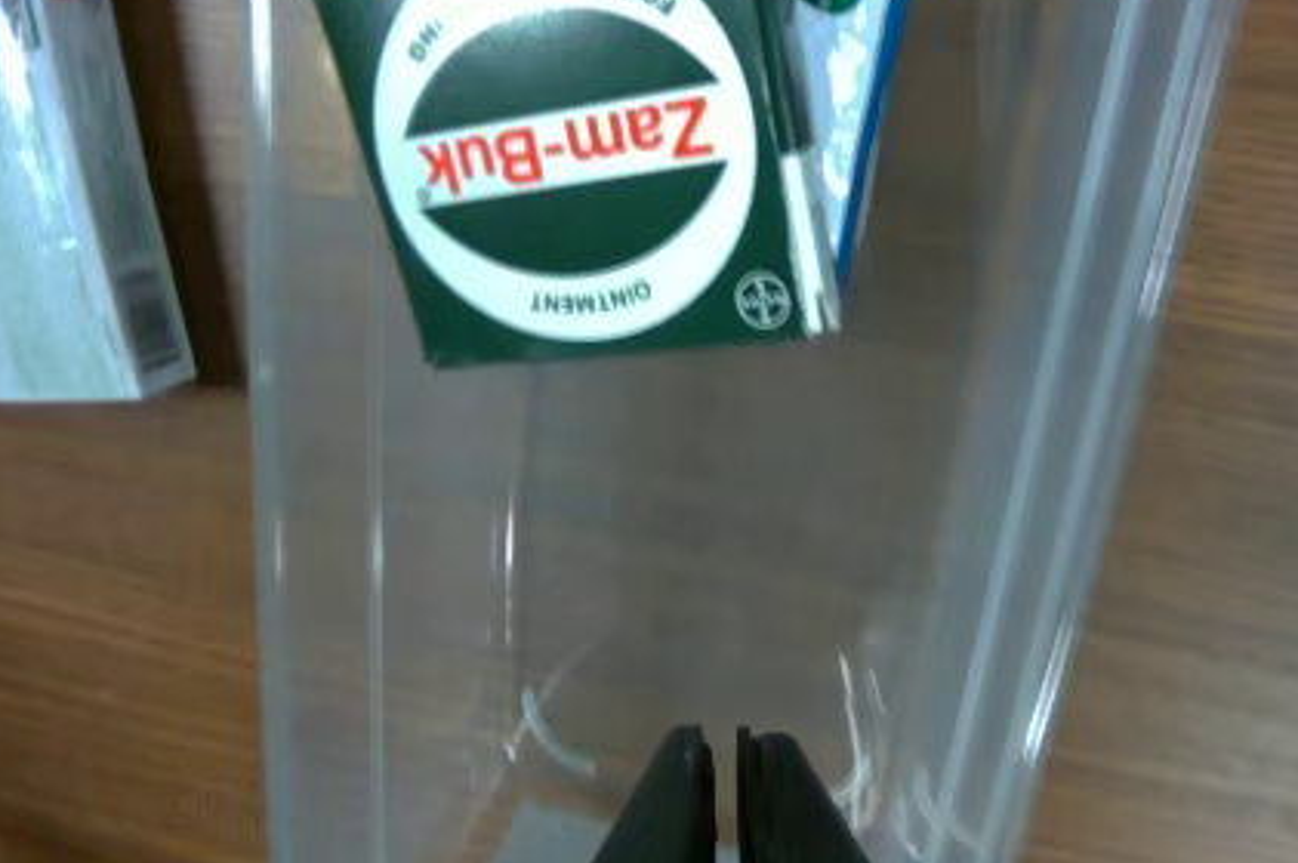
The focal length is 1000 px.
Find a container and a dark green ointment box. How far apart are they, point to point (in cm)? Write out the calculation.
Container: pixel (763, 537), depth ≈ 26.0 cm
Dark green ointment box: pixel (556, 29), depth ≈ 13.5 cm
Difference in the image plane ≈ 9.0 cm
Depth difference = 26.0 - 13.5 = 12.5 cm
Distance = √(difference in the image plane² + depth difference²) = √(9.0² + 12.5²) = 15.4 cm
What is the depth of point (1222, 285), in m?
0.228
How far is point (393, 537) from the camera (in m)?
0.273
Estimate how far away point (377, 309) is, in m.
0.256
